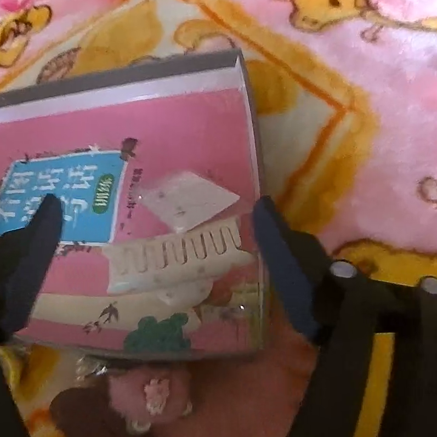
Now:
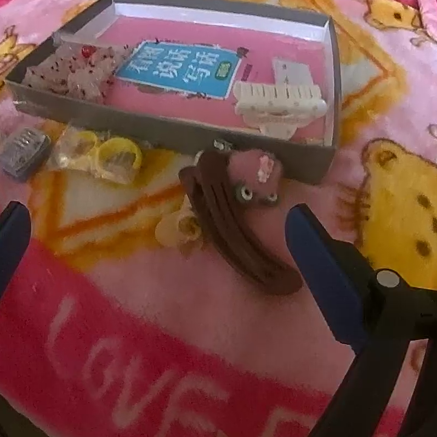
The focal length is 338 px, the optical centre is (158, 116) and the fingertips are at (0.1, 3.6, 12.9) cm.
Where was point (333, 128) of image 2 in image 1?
[266, 266]
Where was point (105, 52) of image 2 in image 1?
out of view
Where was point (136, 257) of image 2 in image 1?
out of view
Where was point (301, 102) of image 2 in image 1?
[208, 264]
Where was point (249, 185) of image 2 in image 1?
[141, 418]
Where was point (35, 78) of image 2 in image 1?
out of view
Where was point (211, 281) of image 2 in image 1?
out of view
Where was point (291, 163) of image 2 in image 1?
[201, 363]
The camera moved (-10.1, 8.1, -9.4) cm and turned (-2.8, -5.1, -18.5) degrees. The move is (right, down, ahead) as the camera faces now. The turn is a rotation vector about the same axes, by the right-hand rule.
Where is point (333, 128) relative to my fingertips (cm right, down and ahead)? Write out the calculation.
In image 1: (266, 266)
Lens distortion: too large to triangulate
Depth by eye ≈ 23.9 cm
Right of the camera ≈ 13.7 cm
Down from the camera ≈ 0.9 cm
Offset = (right, down, depth) - fingertips = (13.7, 0.9, 23.9) - (0.1, 3.6, 12.9) = (13.6, -2.7, 11.0) cm
Between the fingers? no
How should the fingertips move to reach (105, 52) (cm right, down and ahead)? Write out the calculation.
In image 1: out of view, so can't triangulate
Depth by eye ≈ 34.8 cm
Right of the camera = (x - centre x) * depth / focal length = (105 - 158) * 34.8 / 338 = -5.5 cm
Down from the camera = (y - centre y) * depth / focal length = (52 - 116) * 34.8 / 338 = -6.6 cm
Offset = (right, down, depth) - fingertips = (-5.5, -6.6, 34.8) - (0.1, 3.6, 12.9) = (-5.6, -10.2, 21.9) cm
Between the fingers? no
